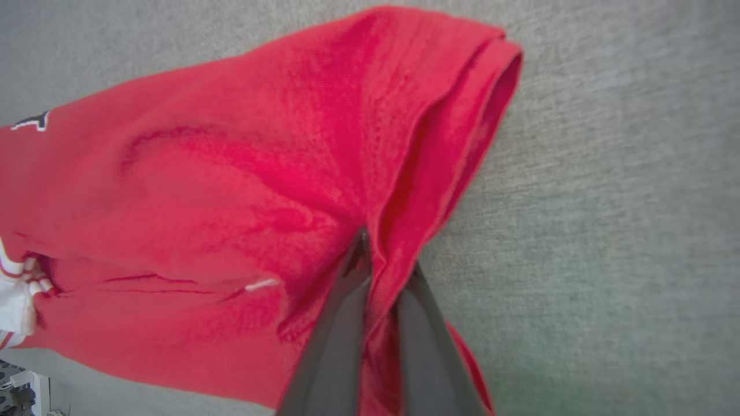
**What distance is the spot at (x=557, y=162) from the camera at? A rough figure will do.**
about 3 inches

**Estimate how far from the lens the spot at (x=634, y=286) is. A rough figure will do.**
about 3 inches

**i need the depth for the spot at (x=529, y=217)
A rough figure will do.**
about 3 inches

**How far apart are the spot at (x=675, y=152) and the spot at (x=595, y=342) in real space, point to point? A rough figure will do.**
about 2 inches

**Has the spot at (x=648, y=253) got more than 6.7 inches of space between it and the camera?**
no

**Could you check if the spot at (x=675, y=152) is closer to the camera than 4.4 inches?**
yes

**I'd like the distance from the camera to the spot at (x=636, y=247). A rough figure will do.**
about 3 inches

